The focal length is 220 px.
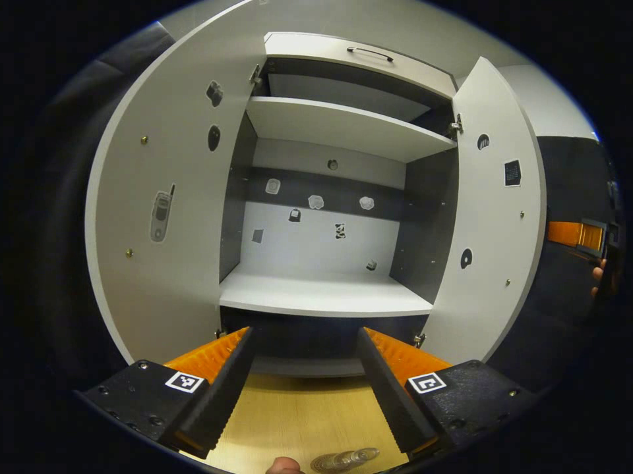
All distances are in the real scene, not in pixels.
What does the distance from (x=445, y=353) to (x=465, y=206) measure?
327 millimetres

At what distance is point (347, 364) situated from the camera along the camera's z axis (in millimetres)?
404

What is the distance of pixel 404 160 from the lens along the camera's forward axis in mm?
588

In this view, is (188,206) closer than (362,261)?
Yes

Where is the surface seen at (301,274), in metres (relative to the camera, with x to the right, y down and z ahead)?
(-0.041, 0.117, 0.571)

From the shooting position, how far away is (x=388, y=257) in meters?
0.644

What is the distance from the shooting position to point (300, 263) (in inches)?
24.48

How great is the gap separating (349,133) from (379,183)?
0.684 feet

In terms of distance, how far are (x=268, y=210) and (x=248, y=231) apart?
9.2 cm

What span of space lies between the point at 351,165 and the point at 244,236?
398 millimetres

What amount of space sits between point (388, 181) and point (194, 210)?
0.562 metres

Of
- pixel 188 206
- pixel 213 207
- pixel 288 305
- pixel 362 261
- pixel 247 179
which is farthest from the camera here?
pixel 362 261

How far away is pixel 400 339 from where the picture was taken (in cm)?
45.1

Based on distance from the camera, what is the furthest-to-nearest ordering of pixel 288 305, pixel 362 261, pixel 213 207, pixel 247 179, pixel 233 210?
pixel 362 261, pixel 247 179, pixel 233 210, pixel 288 305, pixel 213 207

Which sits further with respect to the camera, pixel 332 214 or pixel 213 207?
pixel 332 214

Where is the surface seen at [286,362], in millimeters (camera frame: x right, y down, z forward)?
(-65, 323, 396)

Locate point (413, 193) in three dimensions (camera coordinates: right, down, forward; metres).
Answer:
(0.287, -0.147, 0.563)

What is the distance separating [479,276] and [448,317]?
109mm

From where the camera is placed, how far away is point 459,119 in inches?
13.02

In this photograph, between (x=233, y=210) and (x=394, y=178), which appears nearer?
(x=233, y=210)

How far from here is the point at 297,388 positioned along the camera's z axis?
40.2 cm

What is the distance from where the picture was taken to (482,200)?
0.962ft

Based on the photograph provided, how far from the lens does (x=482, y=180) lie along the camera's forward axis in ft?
0.957
